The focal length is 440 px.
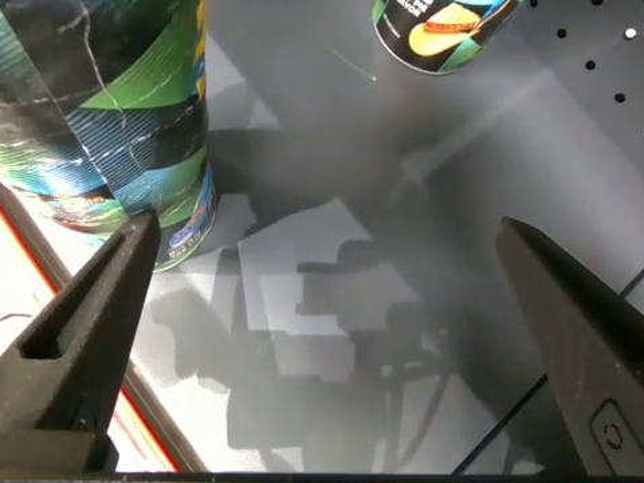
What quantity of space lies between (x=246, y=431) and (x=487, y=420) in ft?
0.369

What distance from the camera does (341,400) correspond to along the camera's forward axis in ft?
0.661

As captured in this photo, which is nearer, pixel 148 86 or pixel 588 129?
pixel 148 86

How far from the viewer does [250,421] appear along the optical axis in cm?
19.2

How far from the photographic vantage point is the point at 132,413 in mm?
181

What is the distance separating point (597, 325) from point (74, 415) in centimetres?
9.9

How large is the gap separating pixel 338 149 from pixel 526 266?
0.138 metres

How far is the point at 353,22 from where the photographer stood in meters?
0.252

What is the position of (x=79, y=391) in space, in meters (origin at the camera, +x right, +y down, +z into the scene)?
(-0.044, 0.027, 0.077)

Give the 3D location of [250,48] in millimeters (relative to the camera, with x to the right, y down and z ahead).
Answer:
(-39, -104, 234)

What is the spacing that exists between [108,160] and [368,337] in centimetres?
14.8

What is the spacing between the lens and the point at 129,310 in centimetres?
10.0

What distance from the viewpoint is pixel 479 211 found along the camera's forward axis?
0.235m

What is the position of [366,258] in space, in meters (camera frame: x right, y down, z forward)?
(0.021, 0.008, 0.217)

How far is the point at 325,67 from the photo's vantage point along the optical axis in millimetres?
240

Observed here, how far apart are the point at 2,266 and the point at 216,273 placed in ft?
0.307

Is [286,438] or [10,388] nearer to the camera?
[10,388]

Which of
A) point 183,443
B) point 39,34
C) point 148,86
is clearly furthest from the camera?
point 183,443

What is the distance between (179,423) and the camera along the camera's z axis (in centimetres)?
18.7

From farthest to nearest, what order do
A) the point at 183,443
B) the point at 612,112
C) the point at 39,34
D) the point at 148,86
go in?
the point at 612,112
the point at 183,443
the point at 148,86
the point at 39,34

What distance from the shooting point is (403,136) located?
9.37 inches

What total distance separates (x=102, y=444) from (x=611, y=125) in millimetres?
297

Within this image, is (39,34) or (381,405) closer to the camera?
(39,34)
